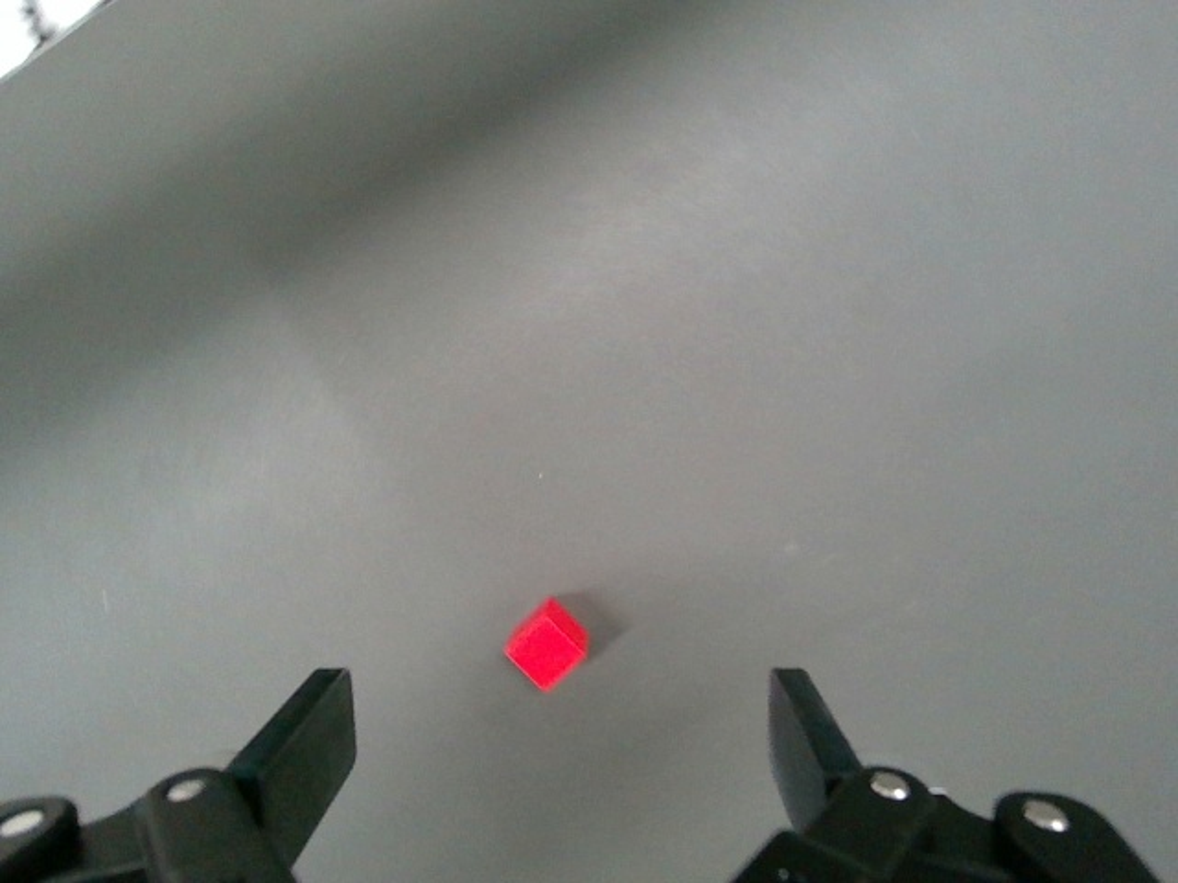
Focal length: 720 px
Give me the range from the camera to the red cube. -> ~43.6 cm
Can you estimate how wide the red cube actually is? -> ~4.5 cm
